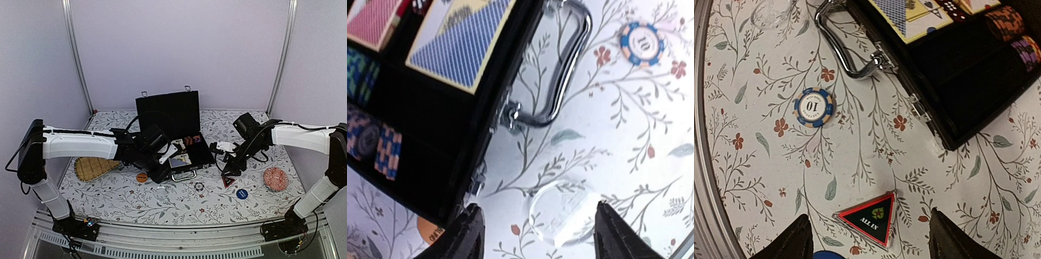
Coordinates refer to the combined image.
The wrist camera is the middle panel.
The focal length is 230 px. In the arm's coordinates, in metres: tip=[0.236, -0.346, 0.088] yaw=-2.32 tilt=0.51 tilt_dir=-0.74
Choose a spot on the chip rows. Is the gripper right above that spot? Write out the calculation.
Chip rows: at (354, 77)
Where the gripper would land: (540, 171)
Gap right in the image ≈ -0.147 m
Gap up in the image ≈ 0.073 m
Image right, in the arm's axes = (cos(yaw), sin(yaw)) = (cos(-2.32), sin(-2.32)) = (-0.681, -0.732)
Image up, in the arm's axes = (-sin(yaw), cos(yaw)) = (0.732, -0.681)
Move = gap right * image right + gap up * image up = -0.147 * (-0.681, -0.732) + 0.073 * (0.732, -0.681) = (0.154, 0.058) m
Goal = tip + move = (0.236, -0.346) + (0.154, 0.058) = (0.390, -0.288) m
Length of the move = sqrt(0.154^2 + 0.058^2) = 0.165 m
Lined up (within 0.02 m)? 0.165 >= 0.02, so no
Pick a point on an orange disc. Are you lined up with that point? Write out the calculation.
Orange disc: at (430, 232)
Where the gripper would land: (540, 171)
Gap right in the image ≈ -0.101 m
Gap up in the image ≈ -0.066 m
Image right, in the arm's axes = (cos(yaw), sin(yaw)) = (cos(-2.32), sin(-2.32)) = (-0.681, -0.732)
Image up, in the arm's axes = (-sin(yaw), cos(yaw)) = (0.732, -0.681)
Move = gap right * image right + gap up * image up = -0.101 * (-0.681, -0.732) + (-0.066) * (0.732, -0.681) = (0.020, 0.119) m
Goal = tip + move = (0.236, -0.346) + (0.020, 0.119) = (0.256, -0.227) m
Length of the move = sqrt(0.020^2 + 0.119^2) = 0.121 m
Lined up (within 0.02 m)? 0.121 >= 0.02, so no
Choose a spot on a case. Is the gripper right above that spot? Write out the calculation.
Case: at (433, 110)
Where the gripper would land: (540, 171)
Gap right in the image ≈ -0.079 m
Gap up in the image ≈ 0.048 m
Image right, in the arm's axes = (cos(yaw), sin(yaw)) = (cos(-2.32), sin(-2.32)) = (-0.681, -0.732)
Image up, in the arm's axes = (-sin(yaw), cos(yaw)) = (0.732, -0.681)
Move = gap right * image right + gap up * image up = -0.079 * (-0.681, -0.732) + 0.048 * (0.732, -0.681) = (0.089, 0.025) m
Goal = tip + move = (0.236, -0.346) + (0.089, 0.025) = (0.325, -0.321) m
Length of the move = sqrt(0.089^2 + 0.025^2) = 0.092 m
Lined up (within 0.02 m)? 0.092 >= 0.02, so no
